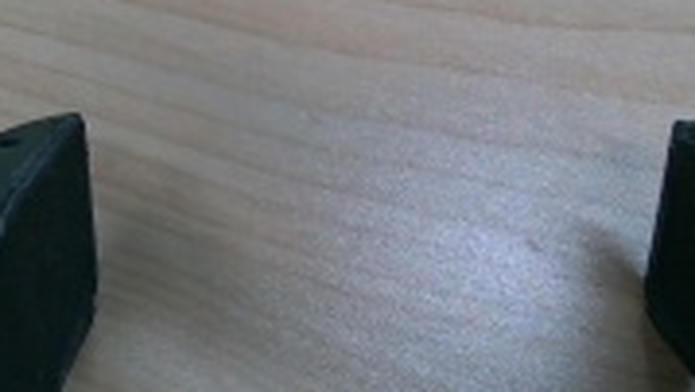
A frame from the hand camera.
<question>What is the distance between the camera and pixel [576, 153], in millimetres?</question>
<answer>116mm</answer>
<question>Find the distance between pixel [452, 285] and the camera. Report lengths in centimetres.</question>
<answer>10.8cm</answer>
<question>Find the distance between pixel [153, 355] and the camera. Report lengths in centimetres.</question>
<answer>10.2cm</answer>
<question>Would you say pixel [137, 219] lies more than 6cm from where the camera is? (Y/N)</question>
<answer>Y</answer>
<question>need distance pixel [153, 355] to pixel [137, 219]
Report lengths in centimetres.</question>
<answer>1.8cm</answer>
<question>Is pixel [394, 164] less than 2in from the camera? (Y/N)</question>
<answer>N</answer>
